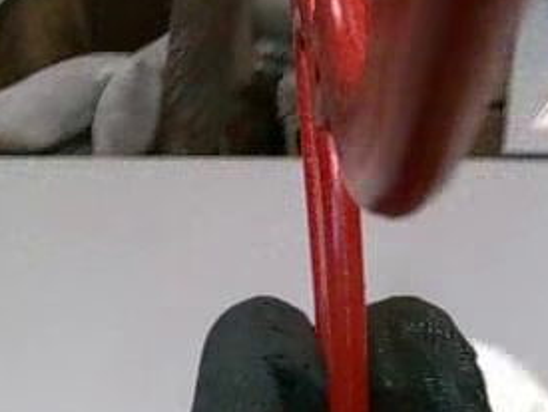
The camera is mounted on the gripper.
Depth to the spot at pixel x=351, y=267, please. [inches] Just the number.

3.1

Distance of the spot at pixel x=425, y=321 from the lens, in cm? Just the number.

8.2

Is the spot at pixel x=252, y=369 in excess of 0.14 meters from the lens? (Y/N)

N

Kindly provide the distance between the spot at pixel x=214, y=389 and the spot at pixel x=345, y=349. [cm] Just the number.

1.3

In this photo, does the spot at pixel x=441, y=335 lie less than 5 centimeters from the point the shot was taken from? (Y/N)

N

